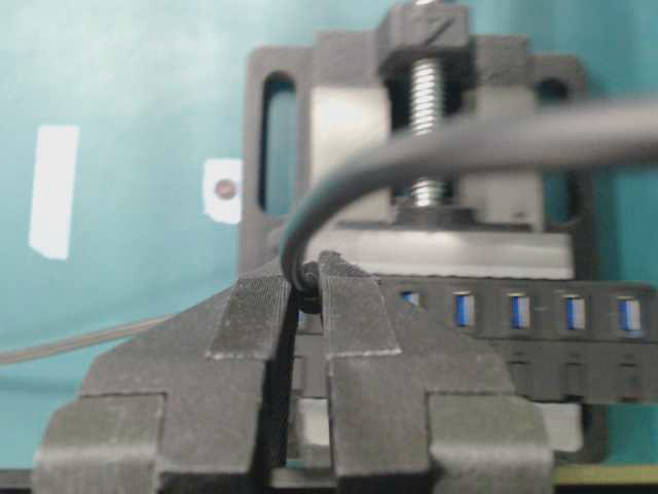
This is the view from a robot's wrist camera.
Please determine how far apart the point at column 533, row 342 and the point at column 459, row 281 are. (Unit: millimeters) 35
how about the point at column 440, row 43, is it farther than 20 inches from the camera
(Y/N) N.
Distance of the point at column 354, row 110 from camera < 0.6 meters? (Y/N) Y.
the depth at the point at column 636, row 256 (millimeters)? 307
